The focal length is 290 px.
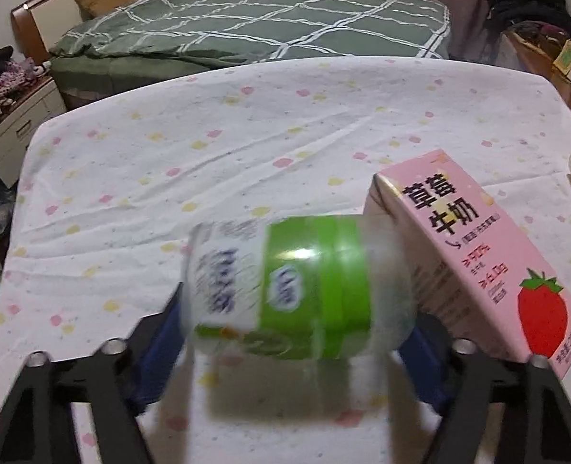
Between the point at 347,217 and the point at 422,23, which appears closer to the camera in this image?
the point at 347,217

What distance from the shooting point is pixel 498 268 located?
0.294 feet

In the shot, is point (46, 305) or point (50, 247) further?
point (50, 247)

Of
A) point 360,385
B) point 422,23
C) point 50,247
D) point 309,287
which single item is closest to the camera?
point 309,287

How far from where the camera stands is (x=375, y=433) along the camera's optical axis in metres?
0.095

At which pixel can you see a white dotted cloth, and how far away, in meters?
(240,128), 0.190 meters

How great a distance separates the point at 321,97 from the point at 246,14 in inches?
47.94

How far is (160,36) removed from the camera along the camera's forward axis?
0.916 metres

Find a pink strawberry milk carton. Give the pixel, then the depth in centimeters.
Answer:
(483, 252), 9.4 centimeters

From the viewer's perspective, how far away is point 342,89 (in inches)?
8.08

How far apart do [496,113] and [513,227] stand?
0.584 ft

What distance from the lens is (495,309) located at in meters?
0.081

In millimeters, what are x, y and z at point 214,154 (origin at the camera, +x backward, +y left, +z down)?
(-180, 46, -49)

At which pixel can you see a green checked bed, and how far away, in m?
(269, 18), 0.950 m

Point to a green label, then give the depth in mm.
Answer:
(288, 286), 83 mm

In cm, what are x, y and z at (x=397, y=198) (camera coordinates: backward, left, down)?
(-11.2, -4.5, -1.3)

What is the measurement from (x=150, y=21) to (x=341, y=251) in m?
1.684

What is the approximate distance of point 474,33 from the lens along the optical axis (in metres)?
1.775

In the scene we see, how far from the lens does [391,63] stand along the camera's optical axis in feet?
0.703

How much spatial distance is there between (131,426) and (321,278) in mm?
63

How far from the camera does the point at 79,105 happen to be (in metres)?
1.182
